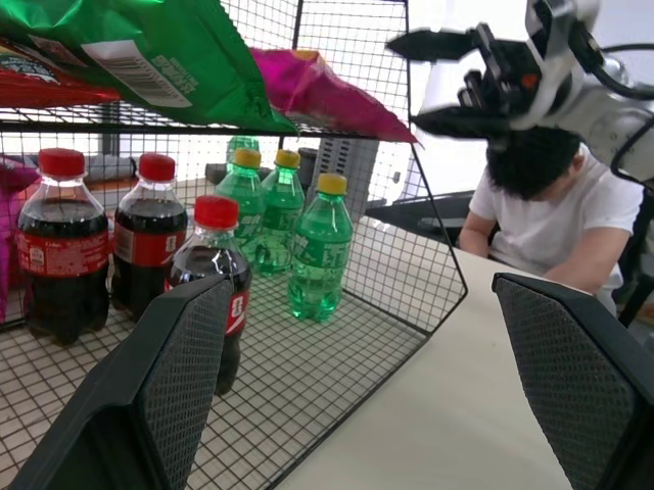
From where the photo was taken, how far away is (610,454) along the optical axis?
62mm

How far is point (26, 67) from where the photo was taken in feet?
0.423

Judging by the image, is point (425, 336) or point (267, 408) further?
point (425, 336)

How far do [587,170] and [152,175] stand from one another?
982mm

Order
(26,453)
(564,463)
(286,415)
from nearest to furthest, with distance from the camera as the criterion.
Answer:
(564,463) < (26,453) < (286,415)

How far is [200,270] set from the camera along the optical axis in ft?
0.891

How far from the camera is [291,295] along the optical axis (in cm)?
42.8

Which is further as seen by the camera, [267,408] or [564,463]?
[267,408]

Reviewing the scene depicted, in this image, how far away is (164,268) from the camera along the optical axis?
347 mm

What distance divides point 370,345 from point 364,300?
0.282ft

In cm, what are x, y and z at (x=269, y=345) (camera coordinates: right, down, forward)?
(-5.4, 9.4, 38.0)

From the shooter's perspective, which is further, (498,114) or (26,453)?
(498,114)

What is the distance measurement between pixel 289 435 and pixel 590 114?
1.156 feet

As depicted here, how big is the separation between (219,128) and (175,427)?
7.55 inches

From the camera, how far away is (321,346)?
0.394 metres

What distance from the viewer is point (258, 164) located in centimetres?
42.7

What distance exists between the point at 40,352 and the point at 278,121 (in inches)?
10.37

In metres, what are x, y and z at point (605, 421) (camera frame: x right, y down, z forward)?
(0.045, 0.028, 0.063)

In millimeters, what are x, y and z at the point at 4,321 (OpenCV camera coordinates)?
(-271, 62, 332)

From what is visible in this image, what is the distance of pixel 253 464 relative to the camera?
258 millimetres

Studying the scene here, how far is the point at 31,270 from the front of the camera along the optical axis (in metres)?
0.298

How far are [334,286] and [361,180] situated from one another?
0.339 metres

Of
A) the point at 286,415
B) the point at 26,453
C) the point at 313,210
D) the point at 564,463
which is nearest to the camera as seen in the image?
the point at 564,463
